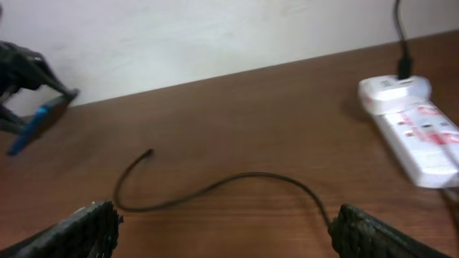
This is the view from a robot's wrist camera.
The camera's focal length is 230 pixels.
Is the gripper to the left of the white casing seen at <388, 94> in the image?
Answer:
yes
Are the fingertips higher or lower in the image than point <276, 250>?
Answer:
higher
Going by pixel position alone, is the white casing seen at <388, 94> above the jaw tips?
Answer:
yes
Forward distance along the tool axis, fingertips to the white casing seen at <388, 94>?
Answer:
approx. 21.9 cm
